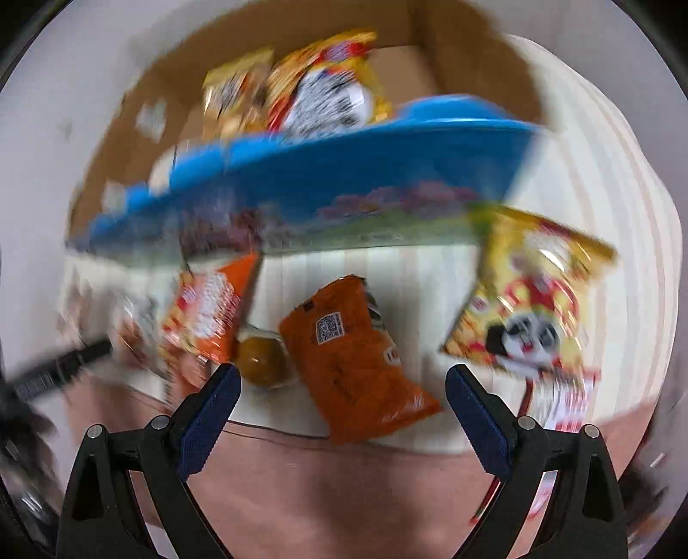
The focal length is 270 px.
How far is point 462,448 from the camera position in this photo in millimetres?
144

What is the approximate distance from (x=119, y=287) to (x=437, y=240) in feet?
1.204

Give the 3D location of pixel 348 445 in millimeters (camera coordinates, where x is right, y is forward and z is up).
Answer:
(4, 171, -122)

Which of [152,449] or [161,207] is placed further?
[161,207]

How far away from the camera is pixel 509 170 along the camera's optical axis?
0.075 metres

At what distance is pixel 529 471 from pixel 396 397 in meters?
0.108

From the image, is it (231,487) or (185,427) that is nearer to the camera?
(185,427)

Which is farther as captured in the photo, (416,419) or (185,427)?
(416,419)

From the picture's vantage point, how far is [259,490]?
183 mm

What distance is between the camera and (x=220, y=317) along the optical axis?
0.184 m

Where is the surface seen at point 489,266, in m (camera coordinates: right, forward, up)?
(0.091, 0.144, 0.011)

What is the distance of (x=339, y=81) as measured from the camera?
17.2 centimetres

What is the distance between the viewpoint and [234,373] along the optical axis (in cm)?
9.8

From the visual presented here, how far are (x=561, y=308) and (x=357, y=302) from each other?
4.80 inches

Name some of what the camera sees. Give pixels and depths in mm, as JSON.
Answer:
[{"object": "orange panda pack", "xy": [206, 313], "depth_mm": 183}, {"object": "yellow panda pack", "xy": [529, 310], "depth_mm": 121}, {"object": "orange packet", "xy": [357, 357], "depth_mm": 151}, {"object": "round golden snack", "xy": [263, 359], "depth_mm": 184}]

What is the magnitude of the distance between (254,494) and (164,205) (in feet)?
0.848

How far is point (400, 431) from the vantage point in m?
0.160

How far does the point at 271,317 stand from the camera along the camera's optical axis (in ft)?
0.635
